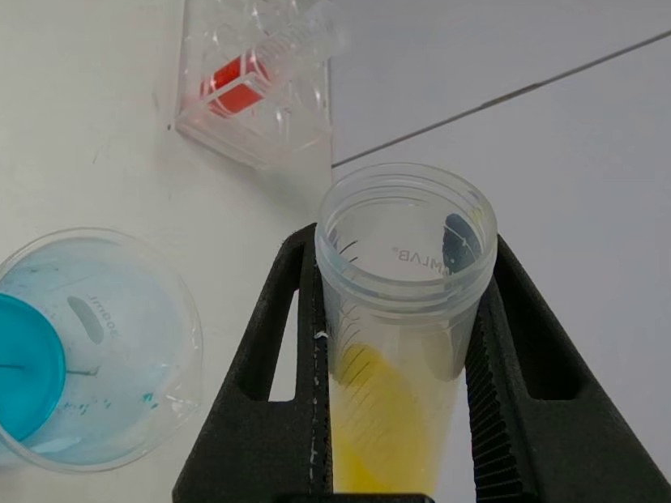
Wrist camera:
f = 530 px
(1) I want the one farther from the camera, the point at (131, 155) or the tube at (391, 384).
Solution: the point at (131, 155)
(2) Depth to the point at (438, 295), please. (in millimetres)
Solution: 92 millimetres
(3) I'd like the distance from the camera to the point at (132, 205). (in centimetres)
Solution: 31.9 centimetres
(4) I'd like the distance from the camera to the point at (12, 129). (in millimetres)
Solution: 271 millimetres
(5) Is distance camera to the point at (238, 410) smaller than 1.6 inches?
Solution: no
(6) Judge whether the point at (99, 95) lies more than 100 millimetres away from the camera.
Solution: yes
